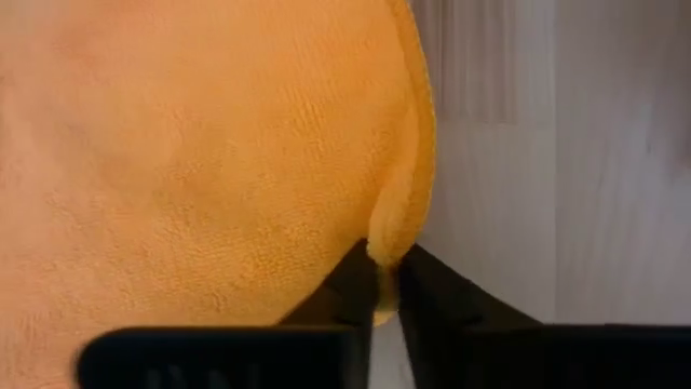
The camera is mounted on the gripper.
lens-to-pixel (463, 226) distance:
0.109m
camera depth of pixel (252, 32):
0.112m
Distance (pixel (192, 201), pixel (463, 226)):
0.087m
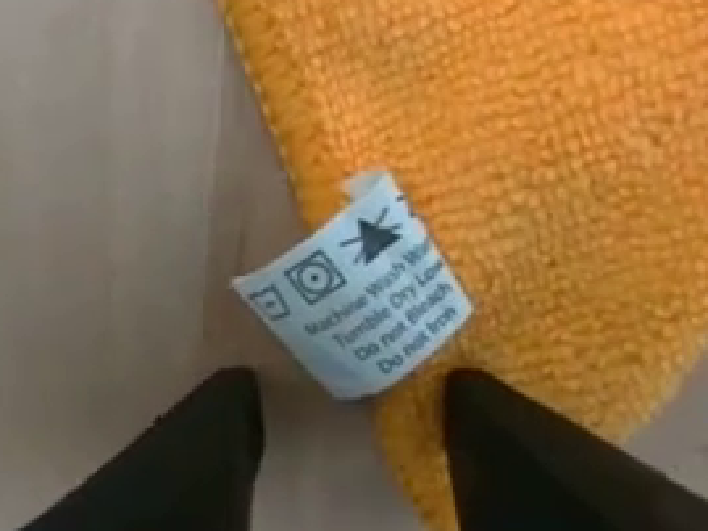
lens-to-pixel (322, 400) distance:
0.102m
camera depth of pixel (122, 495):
0.069m
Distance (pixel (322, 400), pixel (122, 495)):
0.036m
